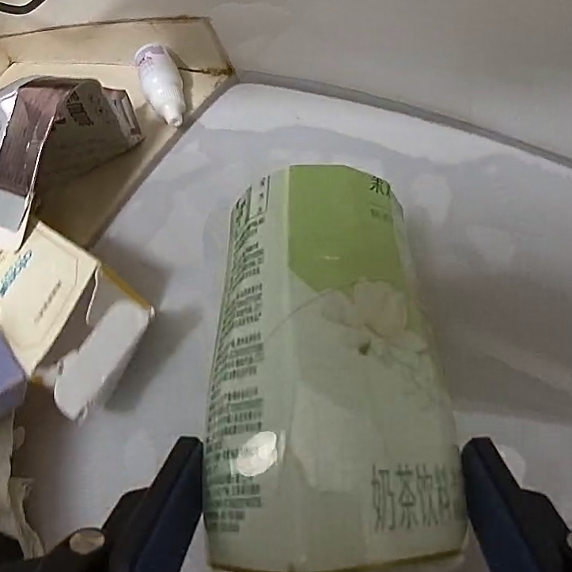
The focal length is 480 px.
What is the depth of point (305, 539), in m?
0.082
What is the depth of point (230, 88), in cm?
26.4
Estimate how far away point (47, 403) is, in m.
0.195
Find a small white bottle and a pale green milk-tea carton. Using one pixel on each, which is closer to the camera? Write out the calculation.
Small white bottle: at (162, 82), depth ≈ 24.2 cm
Pale green milk-tea carton: at (332, 374), depth ≈ 10.0 cm
Compare the depths: 10.0 < 24.2
Closer: pale green milk-tea carton
